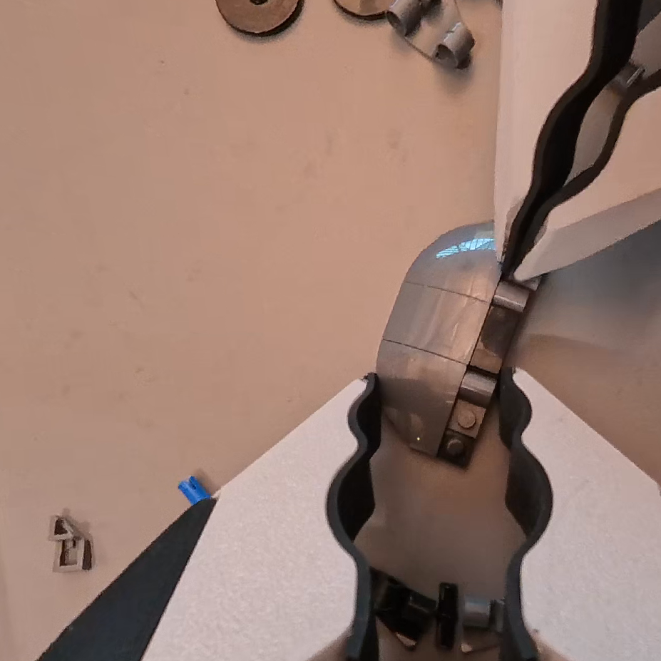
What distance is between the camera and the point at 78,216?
0.613 ft

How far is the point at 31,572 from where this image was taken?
6.55 inches

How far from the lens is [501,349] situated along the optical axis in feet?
0.459

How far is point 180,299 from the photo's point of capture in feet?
0.573

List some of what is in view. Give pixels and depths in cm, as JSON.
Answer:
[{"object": "grey curved assembly", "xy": [436, 331], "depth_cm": 14.5}, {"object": "tan table", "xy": [128, 272], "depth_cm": 18.0}]

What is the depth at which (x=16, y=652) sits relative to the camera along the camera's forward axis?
0.162m

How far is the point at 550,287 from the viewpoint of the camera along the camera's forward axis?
0.151 meters

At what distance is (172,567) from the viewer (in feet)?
0.267

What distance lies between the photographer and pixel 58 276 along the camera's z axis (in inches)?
7.26
